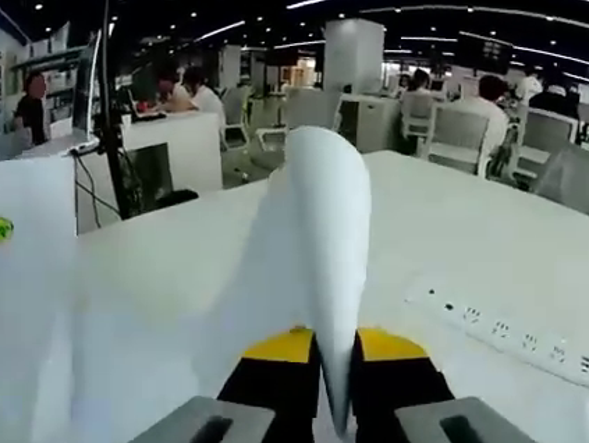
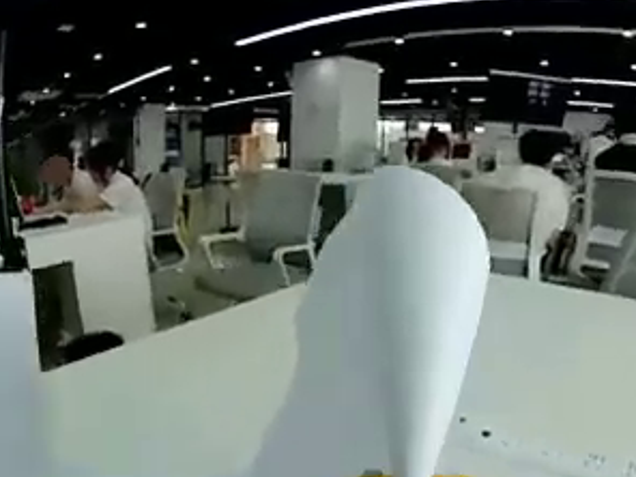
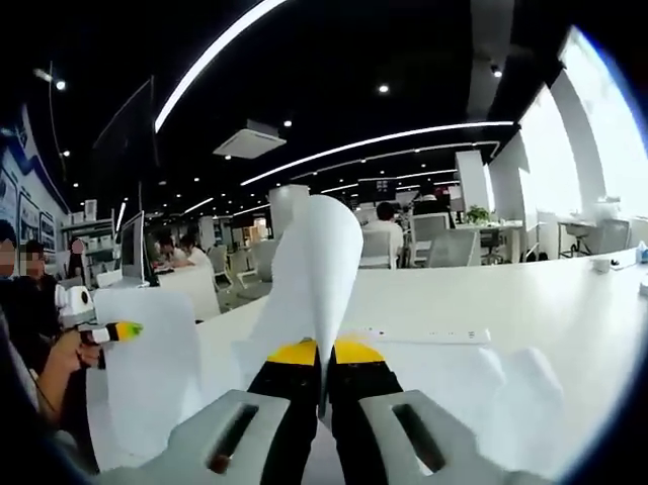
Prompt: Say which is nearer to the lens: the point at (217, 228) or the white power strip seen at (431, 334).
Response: The white power strip seen at (431, 334).

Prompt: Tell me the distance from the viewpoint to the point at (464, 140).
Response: 4.021 meters.

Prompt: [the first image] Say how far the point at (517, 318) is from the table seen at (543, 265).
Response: 0.165 meters.

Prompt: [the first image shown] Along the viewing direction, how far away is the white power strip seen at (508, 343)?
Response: 0.241 meters.

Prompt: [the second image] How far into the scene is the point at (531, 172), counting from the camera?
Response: 2.054 meters.

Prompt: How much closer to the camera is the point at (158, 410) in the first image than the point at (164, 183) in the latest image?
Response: 3.971 meters.

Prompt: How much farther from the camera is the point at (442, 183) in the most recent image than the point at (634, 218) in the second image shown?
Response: 3.781 meters.

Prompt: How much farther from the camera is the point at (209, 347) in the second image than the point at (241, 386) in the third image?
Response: 0.356 meters.

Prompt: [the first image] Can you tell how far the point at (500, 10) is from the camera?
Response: 2.948 meters.

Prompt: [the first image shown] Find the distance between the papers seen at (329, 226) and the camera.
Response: 0.102 meters.

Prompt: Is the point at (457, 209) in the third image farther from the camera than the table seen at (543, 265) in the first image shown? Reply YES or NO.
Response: YES.

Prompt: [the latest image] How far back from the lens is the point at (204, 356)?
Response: 0.383 meters.

